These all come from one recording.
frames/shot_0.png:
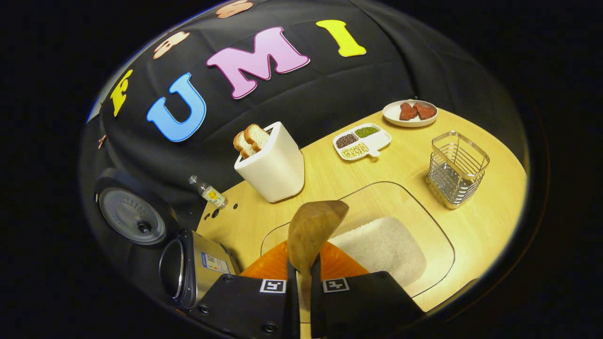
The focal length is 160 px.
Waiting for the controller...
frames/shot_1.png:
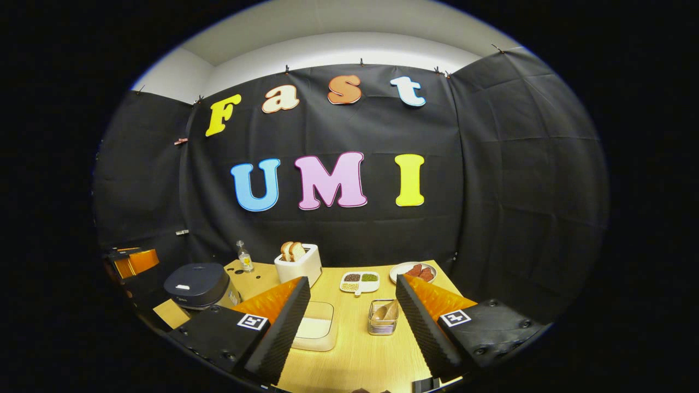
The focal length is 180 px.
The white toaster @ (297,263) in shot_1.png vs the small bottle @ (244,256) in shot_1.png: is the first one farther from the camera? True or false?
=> false
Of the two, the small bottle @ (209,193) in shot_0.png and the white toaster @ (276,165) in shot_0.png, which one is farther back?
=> the small bottle
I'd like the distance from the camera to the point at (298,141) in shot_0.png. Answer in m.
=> 0.665 metres
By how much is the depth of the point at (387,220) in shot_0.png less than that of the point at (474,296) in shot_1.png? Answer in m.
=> 0.528 metres
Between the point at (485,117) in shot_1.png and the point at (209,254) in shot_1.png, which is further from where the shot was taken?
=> the point at (209,254) in shot_1.png
